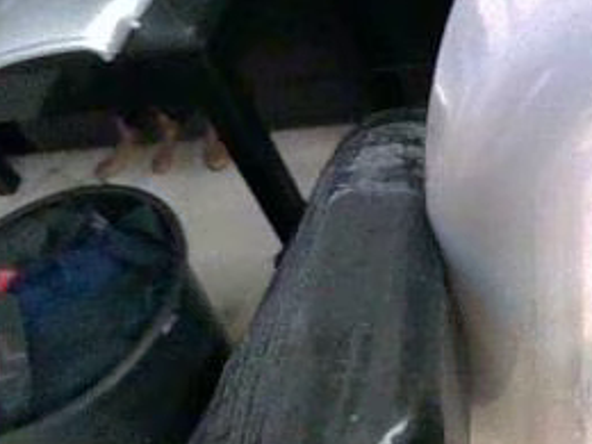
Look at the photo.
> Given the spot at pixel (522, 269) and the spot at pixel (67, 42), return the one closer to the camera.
The spot at pixel (522, 269)
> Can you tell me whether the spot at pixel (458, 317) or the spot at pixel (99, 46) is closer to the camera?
The spot at pixel (458, 317)
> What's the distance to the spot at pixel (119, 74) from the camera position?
769 millimeters
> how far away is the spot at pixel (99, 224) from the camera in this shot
918 millimeters
